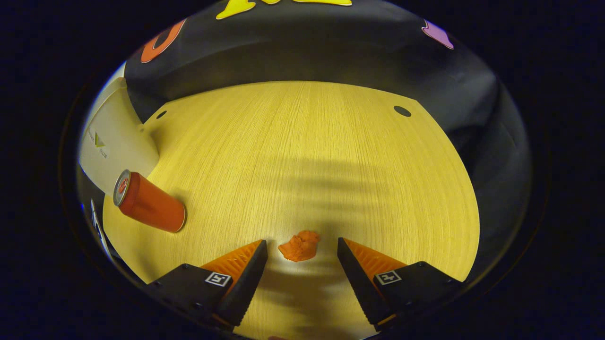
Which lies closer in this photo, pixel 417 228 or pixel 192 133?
pixel 417 228

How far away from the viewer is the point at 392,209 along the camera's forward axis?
0.18 meters

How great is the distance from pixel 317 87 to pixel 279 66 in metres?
0.14

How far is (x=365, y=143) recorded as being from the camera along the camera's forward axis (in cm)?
24.9

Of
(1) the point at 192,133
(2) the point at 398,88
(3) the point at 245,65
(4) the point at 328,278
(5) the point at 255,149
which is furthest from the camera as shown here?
(2) the point at 398,88

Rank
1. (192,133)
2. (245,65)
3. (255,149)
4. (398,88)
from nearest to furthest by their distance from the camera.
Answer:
(255,149) → (192,133) → (245,65) → (398,88)

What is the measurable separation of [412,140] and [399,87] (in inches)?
11.32

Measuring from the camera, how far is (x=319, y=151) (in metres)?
0.24

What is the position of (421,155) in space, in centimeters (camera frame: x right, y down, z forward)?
(24.0, -4.3, 23.8)

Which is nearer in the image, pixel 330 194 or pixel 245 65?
pixel 330 194

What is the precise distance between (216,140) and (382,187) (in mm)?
305

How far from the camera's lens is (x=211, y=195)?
19.0 centimetres

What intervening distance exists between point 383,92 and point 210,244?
0.63 meters

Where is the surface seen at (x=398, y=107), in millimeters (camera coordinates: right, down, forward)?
(285, -227, 346)

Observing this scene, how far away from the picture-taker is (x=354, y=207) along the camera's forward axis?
0.18 meters

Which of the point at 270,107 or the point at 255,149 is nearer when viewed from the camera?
the point at 255,149

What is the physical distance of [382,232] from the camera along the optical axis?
6.40 inches

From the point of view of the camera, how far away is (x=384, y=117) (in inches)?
12.01

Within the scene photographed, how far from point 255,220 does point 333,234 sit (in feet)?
0.32

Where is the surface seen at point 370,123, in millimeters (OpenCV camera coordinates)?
(142, -122, 285)

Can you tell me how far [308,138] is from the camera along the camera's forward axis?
25.2 cm

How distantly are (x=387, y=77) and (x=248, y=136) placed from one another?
18.50 inches

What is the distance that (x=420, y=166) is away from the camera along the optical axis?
0.22 meters
